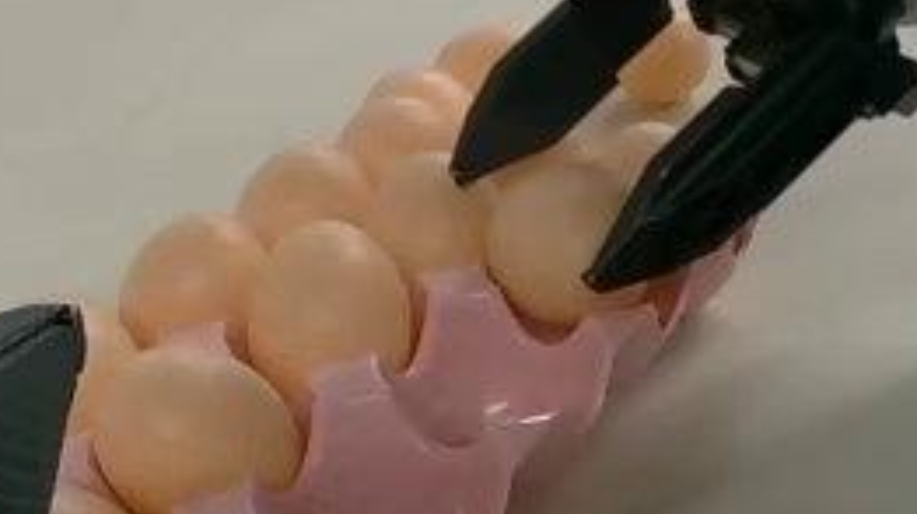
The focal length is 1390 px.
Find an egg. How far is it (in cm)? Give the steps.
Pixel: (190, 424)
Edges: (95, 457), (279, 399)
Size in pixels = √((279 − 95)² + (457 − 399)²) = 193 px
Actual size ≈ 3.4 cm
Depth = focal length × actual size ÷ size in pixels = 1390 × 3.4 ÷ 193 = 24.5 cm
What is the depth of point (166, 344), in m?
0.269
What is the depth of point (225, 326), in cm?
27.5
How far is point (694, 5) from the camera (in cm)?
29.6
